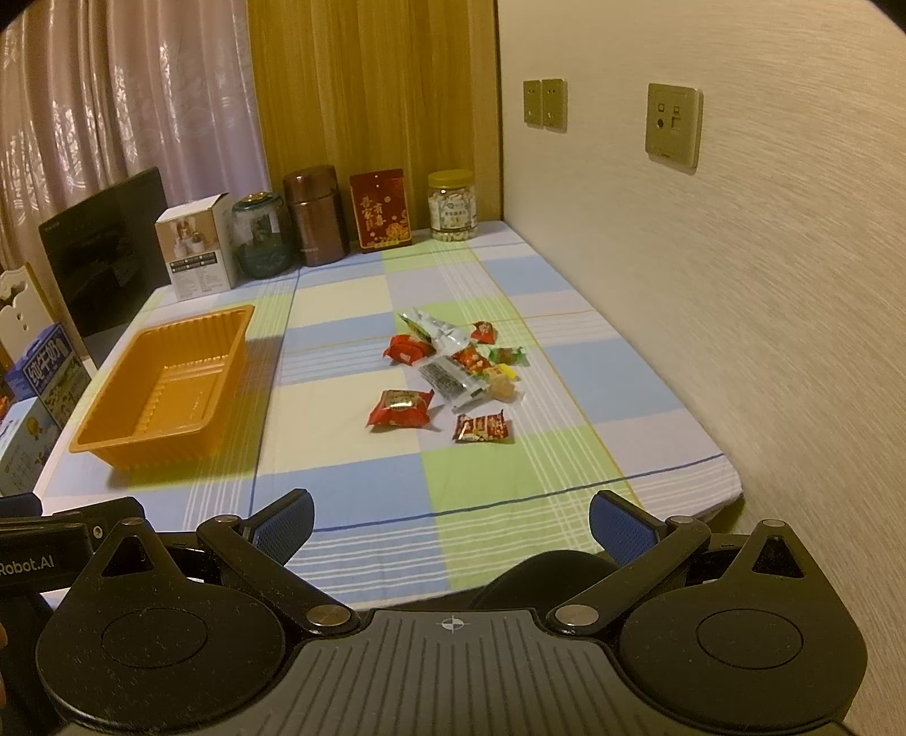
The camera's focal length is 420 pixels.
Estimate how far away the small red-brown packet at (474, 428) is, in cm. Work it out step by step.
Actual size ≈ 5.2 cm
Endpoints: (455, 430), (507, 425)
Apparent size = √((507 - 455)² + (430 - 425)²) = 52 px
Distance from the camera = focal length × actual size / apparent size = 420 × 5.2 / 52 = 42.0 cm
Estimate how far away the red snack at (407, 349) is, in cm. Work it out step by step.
Actual size ≈ 4.9 cm
Endpoints: (389, 343), (426, 356)
Apparent size = √((426 - 389)² + (356 - 343)²) = 39 px
Distance from the camera = focal length × actual size / apparent size = 420 × 4.9 / 39 = 52.8 cm
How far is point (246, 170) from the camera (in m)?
1.398
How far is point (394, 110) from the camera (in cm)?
73.3
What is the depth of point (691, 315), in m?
0.398
